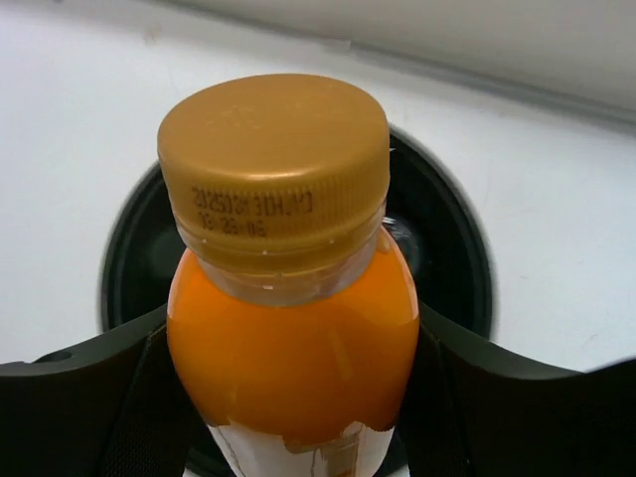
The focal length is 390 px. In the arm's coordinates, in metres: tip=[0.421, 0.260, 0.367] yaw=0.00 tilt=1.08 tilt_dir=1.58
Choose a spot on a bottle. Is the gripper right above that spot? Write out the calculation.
Bottle: pixel (294, 323)
Going straight down, the gripper lands at: (301, 287)
Offset right in the image ≈ 0.003 m
Offset up in the image ≈ -0.012 m
Image right, in the arm's axes = (cos(yaw), sin(yaw)) = (cos(0.00), sin(0.00)) = (1.000, 0.000)
Image up, in the arm's axes = (-sin(yaw), cos(yaw)) = (0.000, 1.000)
Move = offset right × image right + offset up × image up = 0.003 × (1.000, 0.000) + (-0.012) × (0.000, 1.000) = (0.003, -0.012) m
Goal = tip + move = (0.421, 0.260) + (0.003, -0.012) = (0.424, 0.248) m
Length of the move = √(0.003² + (-0.012)²) = 0.012 m
Lined up (within 0.02 m)? 0.012 < 0.02, so yes
